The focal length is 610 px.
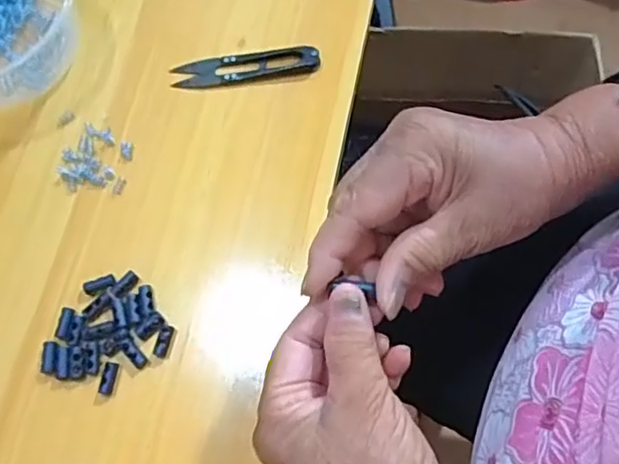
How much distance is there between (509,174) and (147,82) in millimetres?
275

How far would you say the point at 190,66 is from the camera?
17.31 inches

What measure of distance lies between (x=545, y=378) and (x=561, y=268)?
0.070 meters

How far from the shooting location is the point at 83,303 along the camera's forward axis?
37.6 centimetres

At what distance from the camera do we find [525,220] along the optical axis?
27.5cm

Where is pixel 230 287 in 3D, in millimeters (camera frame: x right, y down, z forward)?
(-49, 35, 386)

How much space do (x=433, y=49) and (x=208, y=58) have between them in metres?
0.420

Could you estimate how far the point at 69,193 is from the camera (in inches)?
15.97

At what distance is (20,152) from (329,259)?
262mm

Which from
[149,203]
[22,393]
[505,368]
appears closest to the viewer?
[505,368]

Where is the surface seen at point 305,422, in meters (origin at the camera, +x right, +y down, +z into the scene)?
(-0.001, 0.081, 0.259)

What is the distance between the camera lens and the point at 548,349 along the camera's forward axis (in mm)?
295

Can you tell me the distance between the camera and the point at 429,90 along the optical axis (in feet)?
2.812

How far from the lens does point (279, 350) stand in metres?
0.285

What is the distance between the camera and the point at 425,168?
0.259 m

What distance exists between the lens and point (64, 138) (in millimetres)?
422

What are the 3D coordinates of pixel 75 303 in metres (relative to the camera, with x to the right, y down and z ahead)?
(-0.141, 0.043, 0.377)

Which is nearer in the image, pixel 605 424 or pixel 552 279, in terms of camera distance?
pixel 605 424

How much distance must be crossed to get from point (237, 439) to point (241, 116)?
0.213 meters

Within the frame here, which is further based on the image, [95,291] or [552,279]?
[95,291]

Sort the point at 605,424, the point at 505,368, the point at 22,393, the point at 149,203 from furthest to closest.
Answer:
the point at 149,203
the point at 22,393
the point at 505,368
the point at 605,424

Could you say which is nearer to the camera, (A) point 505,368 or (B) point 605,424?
(B) point 605,424

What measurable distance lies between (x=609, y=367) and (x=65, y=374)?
0.955 feet
